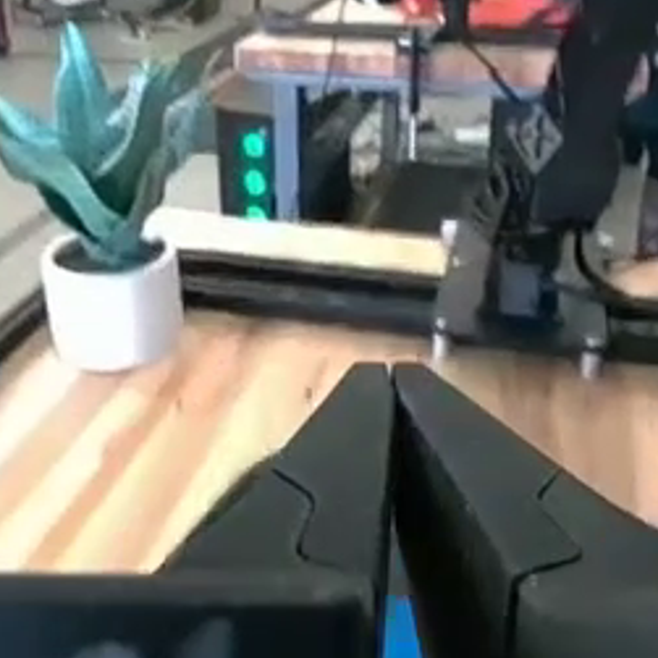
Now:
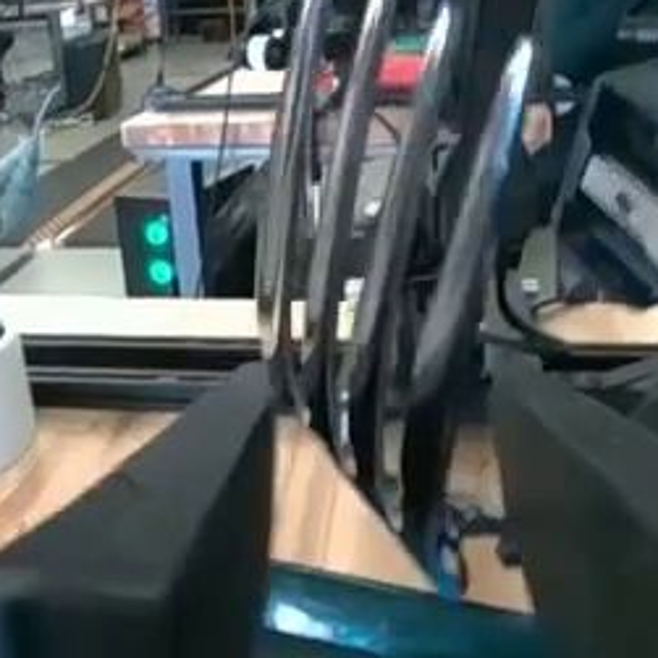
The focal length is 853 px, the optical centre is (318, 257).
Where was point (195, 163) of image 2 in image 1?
[300, 87]
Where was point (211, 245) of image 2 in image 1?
[309, 164]
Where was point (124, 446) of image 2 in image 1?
[254, 351]
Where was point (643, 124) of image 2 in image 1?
moved
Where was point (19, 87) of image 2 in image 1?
out of view
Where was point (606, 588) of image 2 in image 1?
on the gripper
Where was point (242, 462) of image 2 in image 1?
on the gripper
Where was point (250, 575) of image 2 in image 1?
on the gripper
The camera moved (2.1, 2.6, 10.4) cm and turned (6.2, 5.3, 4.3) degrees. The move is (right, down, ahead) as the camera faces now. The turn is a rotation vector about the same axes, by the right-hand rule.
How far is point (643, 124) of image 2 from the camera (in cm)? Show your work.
Same point in image 1: it moved, so can't triangulate
Depth by eye ≈ 21.2 cm
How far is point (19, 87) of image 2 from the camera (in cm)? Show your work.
Same point in image 1: out of view, so can't triangulate
Depth by eye ≈ 509.3 cm
